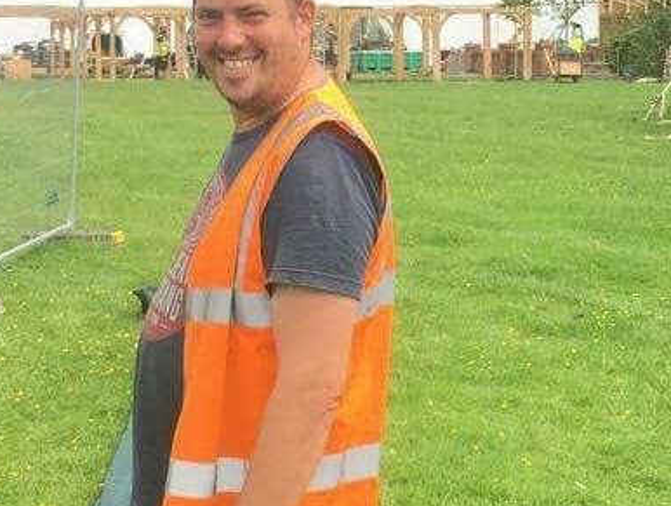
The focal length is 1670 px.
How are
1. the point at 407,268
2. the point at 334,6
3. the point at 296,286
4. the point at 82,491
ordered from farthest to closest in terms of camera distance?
the point at 334,6
the point at 407,268
the point at 82,491
the point at 296,286

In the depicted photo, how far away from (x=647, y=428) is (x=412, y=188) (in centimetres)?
917

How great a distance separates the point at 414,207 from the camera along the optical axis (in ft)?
48.9

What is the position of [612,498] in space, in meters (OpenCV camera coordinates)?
(1.05, 0.93, 6.30)

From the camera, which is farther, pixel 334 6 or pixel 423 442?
pixel 334 6

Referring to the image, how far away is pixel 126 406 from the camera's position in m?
7.68

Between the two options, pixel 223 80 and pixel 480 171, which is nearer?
pixel 223 80

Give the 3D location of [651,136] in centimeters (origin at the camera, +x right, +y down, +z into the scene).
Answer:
(421, -156, 2213)

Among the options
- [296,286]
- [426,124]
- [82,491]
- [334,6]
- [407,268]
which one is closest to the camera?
[296,286]

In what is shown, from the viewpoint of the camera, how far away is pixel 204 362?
8.31 ft

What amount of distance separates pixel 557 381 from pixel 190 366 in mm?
5831

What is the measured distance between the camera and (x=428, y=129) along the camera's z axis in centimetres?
2378

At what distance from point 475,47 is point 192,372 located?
150 feet

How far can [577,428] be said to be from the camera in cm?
733

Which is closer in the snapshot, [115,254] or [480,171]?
[115,254]

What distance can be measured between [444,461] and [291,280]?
4460 mm

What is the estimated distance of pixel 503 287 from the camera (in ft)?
35.7

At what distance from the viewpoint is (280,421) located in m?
2.47

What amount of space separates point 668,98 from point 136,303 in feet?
74.9

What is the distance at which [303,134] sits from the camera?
2.47m

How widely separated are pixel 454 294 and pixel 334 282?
27.1ft

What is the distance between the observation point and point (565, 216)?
47.2 ft

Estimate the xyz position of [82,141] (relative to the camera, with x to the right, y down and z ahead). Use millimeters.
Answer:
(-3138, -1385, 20974)
